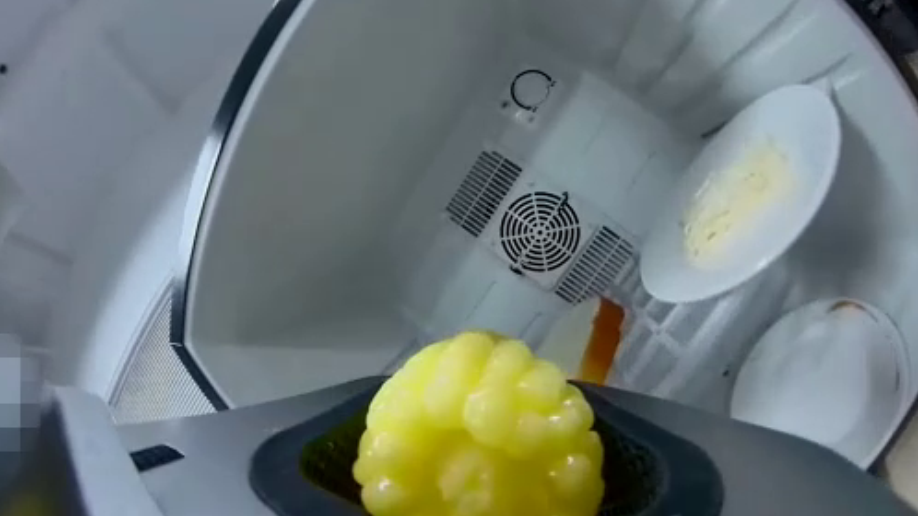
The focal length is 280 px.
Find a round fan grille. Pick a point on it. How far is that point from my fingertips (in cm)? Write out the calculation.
Where the fingertips would meet: pixel (467, 378), depth ~ 10.7 cm
Round fan grille: pixel (539, 225), depth ~ 26.5 cm
Ahead = object depth - fingertip depth = 26.5 - 10.7 = 15.8 cm
Right of the fingertips ~ 6.0 cm
Down from the fingertips ~ -7.5 cm
Total distance = sqrt(ahead**2 + right**2 + down**2) = sqrt(15.8**2 + 6.0**2 + (-7.5)**2) = 18.5 cm
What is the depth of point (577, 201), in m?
0.26
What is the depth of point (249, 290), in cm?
14.9
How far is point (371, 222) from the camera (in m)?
0.24
